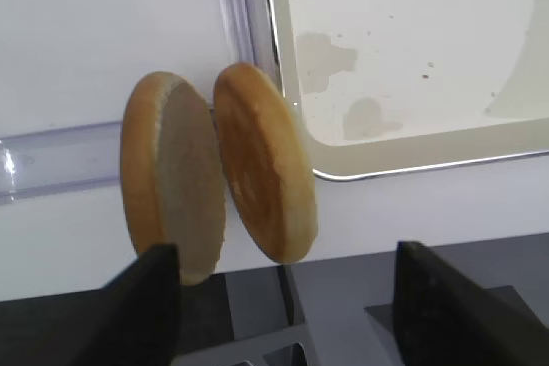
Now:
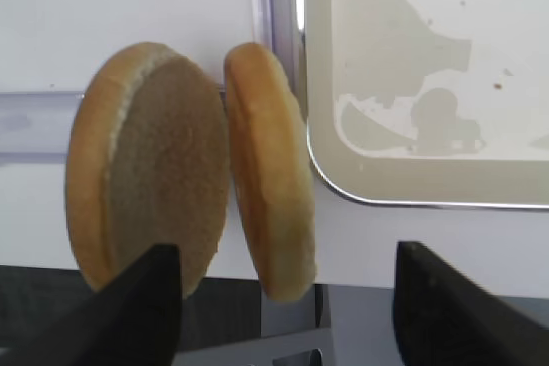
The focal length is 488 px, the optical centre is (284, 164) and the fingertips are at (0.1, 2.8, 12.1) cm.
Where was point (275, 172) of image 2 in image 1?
[283, 151]
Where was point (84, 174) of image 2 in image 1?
[138, 172]
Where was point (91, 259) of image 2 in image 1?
[148, 238]
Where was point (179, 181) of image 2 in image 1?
[193, 181]
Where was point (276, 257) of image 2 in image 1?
[289, 218]
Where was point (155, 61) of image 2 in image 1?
[171, 84]
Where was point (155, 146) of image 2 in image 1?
[177, 152]
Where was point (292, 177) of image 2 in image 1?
[297, 154]
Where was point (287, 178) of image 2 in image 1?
[293, 155]
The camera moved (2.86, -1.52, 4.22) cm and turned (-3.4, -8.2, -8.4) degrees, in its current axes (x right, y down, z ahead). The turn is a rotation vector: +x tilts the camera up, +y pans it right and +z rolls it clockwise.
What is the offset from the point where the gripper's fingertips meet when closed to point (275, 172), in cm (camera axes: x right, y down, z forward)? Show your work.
Same point in image 1: (283, 151)
Lens distortion: small
With the camera's turn undone = (283, 151) rotated by (3.4, 8.2, 8.4) degrees = (357, 127)
Parallax in x = 357 - 275 = 82 px
Pixels from centre = 357 - 284 = 73 px
Depth = (focal length * move right - pixels from centre * move ahead) / parallax = (488 * 2.86 - 73 * 4.22) / 82 = (1395.68 - 308.06) / 82 = 1087.62 / 82 = 13.3 cm
Right of the camera = (x - centre x) * depth / focal length = (275 - 284) * 13.3 / 488 = -0.2 cm
Down from the camera = (y - centre y) * depth / focal length = (172 - 164) * 13.3 / 488 = 0.2 cm
Offset = (right, down, depth) - fingertips = (-0.2, 0.2, 13.3) - (0.1, 2.8, 12.1) = (-0.3, -2.6, 1.2) cm
Between the fingers? no
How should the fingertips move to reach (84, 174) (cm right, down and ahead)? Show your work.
Same point in image 1: (138, 172)
Lens distortion: small
With the camera's turn undone = (138, 172) rotated by (3.4, 8.2, 8.4) degrees = (213, 128)
Parallax in x = 213 - 84 = 129 px
Pixels from centre = 213 - 284 = -71 px
Depth = (focal length * move right - pixels from centre * move ahead) / parallax = (488 * 2.86 - (-71) * 4.22) / 129 = (1395.68 - (-299.62)) / 129 = 1695.3 / 129 = 13.1 cm
Right of the camera = (x - centre x) * depth / focal length = (84 - 284) * 13.1 / 488 = -5.4 cm
Down from the camera = (y - centre y) * depth / focal length = (174 - 164) * 13.1 / 488 = 0.3 cm
Offset = (right, down, depth) - fingertips = (-5.4, 0.3, 13.1) - (0.1, 2.8, 12.1) = (-5.5, -2.5, 1.0) cm
Between the fingers? no
